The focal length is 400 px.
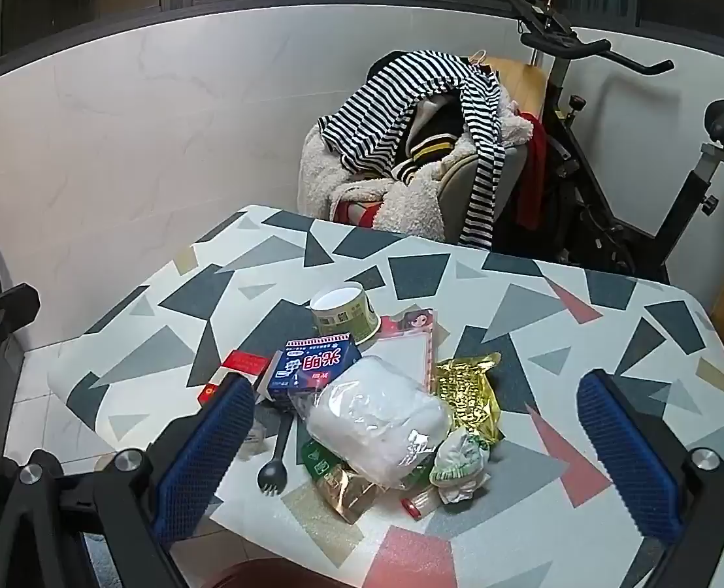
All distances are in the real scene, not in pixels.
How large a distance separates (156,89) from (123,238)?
497 millimetres

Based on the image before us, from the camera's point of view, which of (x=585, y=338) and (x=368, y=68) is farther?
(x=368, y=68)

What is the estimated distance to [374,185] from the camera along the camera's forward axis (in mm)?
1028

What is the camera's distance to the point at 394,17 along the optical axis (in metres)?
1.12

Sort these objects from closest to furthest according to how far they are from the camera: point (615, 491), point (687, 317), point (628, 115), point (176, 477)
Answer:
point (176, 477) < point (615, 491) < point (687, 317) < point (628, 115)

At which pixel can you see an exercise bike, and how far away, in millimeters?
(681, 217), 779 millimeters

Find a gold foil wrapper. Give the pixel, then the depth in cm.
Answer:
[466, 391], 40.8 cm

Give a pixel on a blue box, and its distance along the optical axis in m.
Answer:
(315, 363), 0.431 m

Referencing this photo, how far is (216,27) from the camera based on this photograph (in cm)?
94.9

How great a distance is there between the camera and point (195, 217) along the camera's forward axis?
1254 millimetres

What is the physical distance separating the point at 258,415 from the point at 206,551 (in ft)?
1.89

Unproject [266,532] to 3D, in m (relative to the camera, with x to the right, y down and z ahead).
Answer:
(-0.096, 0.222, 0.321)

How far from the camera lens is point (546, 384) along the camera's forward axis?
1.452ft

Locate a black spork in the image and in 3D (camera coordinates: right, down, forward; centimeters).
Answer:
[275,466], at (-9.1, 17.3, 37.4)

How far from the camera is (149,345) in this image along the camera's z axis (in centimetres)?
52.7

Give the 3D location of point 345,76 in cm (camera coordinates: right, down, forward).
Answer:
(-7.1, -71.0, 118.6)

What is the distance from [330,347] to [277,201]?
1.00 m

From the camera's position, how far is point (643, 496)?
0.07 metres

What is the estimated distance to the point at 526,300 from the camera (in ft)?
1.91

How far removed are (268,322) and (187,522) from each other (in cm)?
50.1

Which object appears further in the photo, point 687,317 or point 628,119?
point 628,119

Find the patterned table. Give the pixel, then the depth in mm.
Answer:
[600,342], 490 mm

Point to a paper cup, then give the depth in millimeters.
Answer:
(345, 311), 481 millimeters
